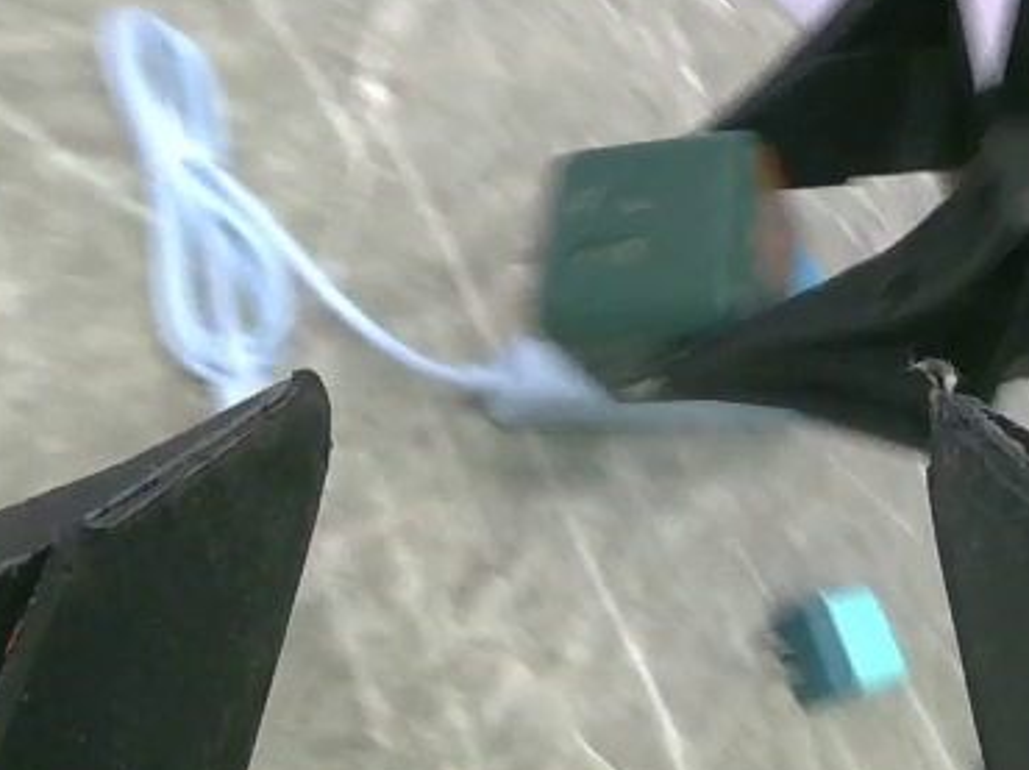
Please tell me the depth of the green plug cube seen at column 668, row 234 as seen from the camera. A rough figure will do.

27 centimeters

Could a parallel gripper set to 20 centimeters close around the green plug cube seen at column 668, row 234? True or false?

True

